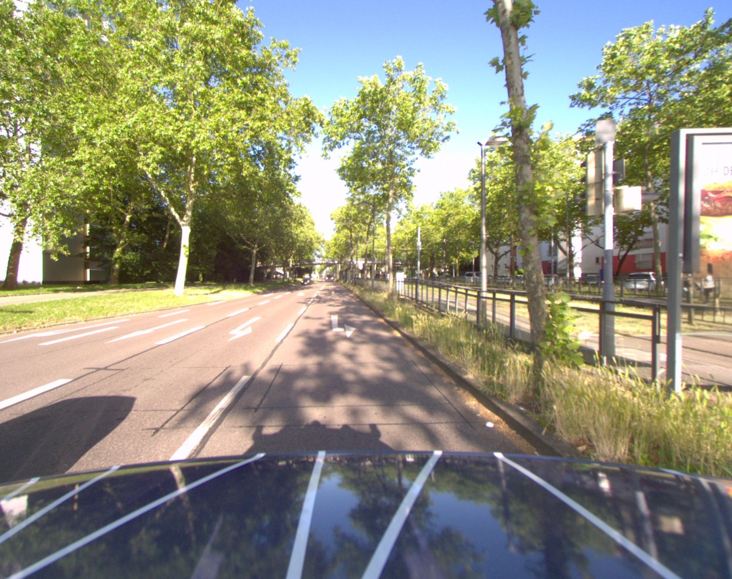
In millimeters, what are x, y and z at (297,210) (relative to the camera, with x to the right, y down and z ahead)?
(-8565, -9327, 39393)

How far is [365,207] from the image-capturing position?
26.9 metres

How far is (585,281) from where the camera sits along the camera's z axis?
21.2 metres

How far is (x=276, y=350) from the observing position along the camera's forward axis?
783 centimetres

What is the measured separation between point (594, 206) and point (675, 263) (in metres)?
2.96

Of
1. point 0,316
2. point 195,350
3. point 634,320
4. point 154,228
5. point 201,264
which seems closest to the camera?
point 634,320

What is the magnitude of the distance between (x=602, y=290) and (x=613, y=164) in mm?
1999

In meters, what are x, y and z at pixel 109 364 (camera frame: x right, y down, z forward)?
(-5.42, 1.56, 6.55)

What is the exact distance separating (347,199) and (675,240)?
974 inches

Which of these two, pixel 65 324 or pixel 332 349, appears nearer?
pixel 332 349

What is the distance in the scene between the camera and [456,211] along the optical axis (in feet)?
138

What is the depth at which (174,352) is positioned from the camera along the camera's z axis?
773 centimetres

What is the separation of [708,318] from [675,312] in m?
0.23

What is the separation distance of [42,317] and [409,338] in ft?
42.7

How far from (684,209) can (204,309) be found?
18203 millimetres

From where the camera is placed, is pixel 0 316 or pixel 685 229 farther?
pixel 0 316

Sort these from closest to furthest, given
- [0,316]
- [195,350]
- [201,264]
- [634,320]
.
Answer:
[634,320] → [195,350] → [0,316] → [201,264]

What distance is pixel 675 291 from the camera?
370cm

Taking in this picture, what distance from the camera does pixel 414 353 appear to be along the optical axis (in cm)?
724

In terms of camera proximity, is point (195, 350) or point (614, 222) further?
point (195, 350)

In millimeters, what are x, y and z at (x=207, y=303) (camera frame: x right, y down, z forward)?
(-10200, 854, 20539)

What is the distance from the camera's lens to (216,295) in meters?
25.8

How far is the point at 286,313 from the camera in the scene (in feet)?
50.4
